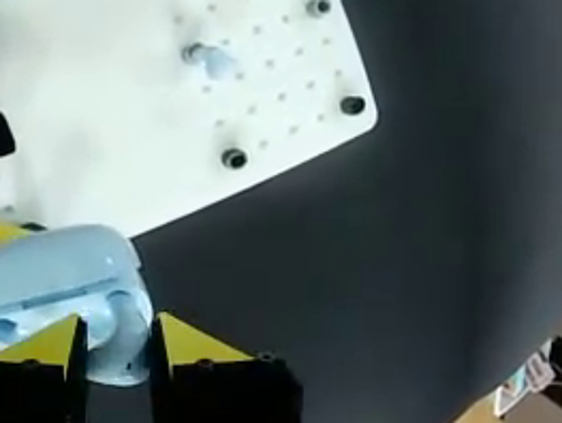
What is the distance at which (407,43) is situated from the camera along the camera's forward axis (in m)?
0.282

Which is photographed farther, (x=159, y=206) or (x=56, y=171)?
(x=159, y=206)

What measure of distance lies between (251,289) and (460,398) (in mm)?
283

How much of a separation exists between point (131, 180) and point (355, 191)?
141 millimetres

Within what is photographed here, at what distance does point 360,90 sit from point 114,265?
0.687ft

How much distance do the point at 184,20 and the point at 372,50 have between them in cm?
12.2

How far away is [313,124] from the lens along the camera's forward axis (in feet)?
0.863

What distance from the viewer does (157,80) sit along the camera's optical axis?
8.72 inches

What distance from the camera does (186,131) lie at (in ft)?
0.768

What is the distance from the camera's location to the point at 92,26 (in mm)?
202

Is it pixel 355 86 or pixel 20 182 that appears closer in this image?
pixel 20 182

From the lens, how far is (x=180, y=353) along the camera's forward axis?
0.094m

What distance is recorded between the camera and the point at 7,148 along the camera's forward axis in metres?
0.172

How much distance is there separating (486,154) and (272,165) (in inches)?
7.36

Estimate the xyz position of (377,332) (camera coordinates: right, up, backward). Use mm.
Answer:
(76, -90, -330)

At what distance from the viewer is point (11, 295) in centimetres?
9.4

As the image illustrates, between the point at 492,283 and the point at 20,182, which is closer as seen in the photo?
the point at 20,182

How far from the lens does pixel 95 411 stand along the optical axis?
26.1 cm

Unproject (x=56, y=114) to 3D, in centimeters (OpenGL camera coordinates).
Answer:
(-11.2, 4.9, -20.5)

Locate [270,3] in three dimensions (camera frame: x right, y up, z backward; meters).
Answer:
(-0.001, 0.115, -0.236)

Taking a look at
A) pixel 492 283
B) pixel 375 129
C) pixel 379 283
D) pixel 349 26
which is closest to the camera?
pixel 349 26

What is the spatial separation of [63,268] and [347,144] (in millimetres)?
211

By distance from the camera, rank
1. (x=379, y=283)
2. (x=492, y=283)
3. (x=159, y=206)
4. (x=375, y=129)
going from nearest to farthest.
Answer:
(x=159, y=206) → (x=375, y=129) → (x=379, y=283) → (x=492, y=283)
